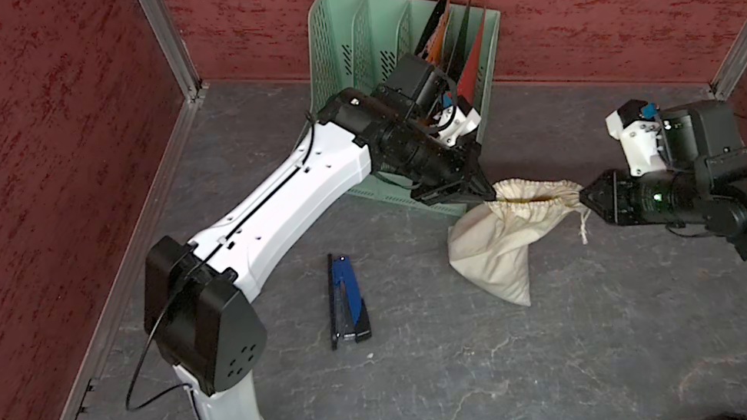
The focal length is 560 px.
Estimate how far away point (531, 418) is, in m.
0.808
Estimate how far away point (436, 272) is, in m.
0.952
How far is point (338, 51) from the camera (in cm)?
113.0
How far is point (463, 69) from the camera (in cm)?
82.2
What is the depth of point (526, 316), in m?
0.904
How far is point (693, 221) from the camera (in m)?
0.581
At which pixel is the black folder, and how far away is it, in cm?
(419, 51), 84.9 cm
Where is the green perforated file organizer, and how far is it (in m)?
(342, 45), 1.107 m
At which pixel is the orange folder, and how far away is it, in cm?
(435, 47), 85.0 cm
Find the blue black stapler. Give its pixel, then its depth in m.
(348, 314), 0.883 m
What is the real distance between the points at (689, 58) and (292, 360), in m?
1.010
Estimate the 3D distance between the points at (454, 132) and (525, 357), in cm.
39.8
